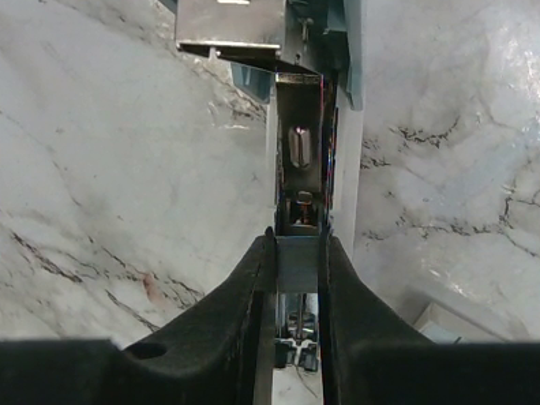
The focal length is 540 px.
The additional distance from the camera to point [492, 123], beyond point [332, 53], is 0.05 m.
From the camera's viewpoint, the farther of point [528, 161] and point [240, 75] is point [528, 161].
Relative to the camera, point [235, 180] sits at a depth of 0.18 m.
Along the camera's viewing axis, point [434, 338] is 0.18 m out.
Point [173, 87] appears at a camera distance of 0.18 m.
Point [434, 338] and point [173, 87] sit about 0.12 m from each other.
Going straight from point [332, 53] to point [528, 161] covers 0.09 m.
